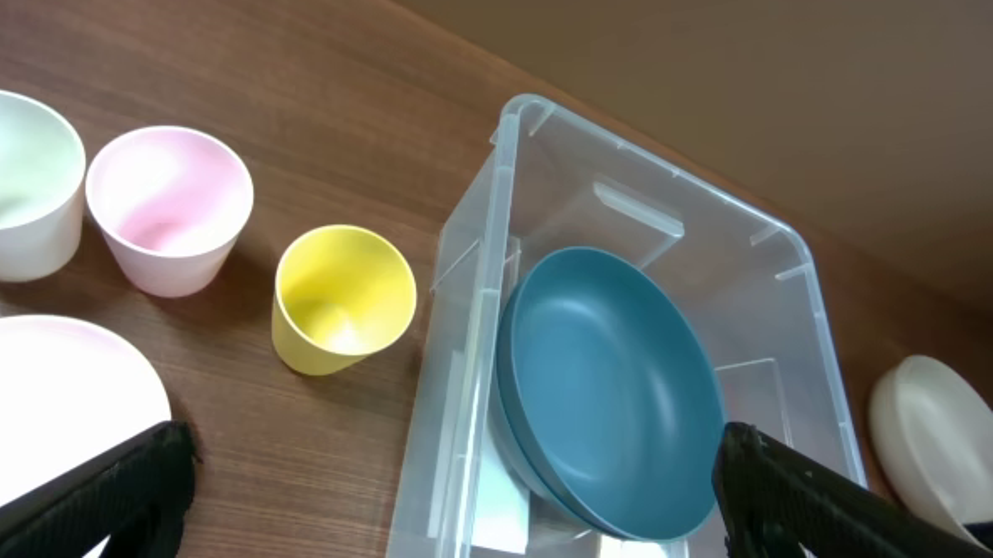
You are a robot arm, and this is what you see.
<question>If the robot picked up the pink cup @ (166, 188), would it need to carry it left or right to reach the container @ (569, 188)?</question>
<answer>right</answer>
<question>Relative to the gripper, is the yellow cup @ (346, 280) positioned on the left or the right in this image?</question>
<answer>left</answer>
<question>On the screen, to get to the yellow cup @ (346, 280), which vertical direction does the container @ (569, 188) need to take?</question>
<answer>down</answer>
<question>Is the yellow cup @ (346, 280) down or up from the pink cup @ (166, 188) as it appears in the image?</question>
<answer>down</answer>
